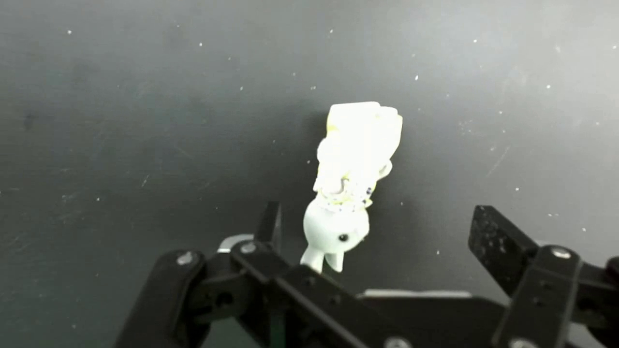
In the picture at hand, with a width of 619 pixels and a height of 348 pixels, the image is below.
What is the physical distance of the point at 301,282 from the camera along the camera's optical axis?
3.60 inches

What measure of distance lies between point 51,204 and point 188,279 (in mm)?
157

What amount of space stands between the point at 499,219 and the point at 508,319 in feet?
0.243

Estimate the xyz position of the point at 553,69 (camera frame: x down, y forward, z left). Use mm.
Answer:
(-57, 189, -129)

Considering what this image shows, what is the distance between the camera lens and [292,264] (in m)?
0.216

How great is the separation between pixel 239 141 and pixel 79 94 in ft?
0.285

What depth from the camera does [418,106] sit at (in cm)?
19.3

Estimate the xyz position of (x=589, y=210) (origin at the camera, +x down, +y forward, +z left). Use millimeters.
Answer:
(20, 210, -164)

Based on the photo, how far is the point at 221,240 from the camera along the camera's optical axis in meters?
0.212

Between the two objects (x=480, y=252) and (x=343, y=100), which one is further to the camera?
(x=343, y=100)

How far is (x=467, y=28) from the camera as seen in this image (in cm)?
18.3

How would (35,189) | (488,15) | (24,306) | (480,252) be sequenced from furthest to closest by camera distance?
(24,306), (35,189), (488,15), (480,252)

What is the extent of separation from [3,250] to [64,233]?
3.9 cm

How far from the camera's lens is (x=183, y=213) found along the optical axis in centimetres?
20.7

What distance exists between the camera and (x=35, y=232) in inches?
8.23

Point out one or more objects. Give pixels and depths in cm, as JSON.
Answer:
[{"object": "white toy", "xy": [356, 145], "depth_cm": 16.4}]

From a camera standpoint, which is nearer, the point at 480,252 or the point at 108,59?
the point at 480,252

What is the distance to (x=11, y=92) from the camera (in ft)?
0.615
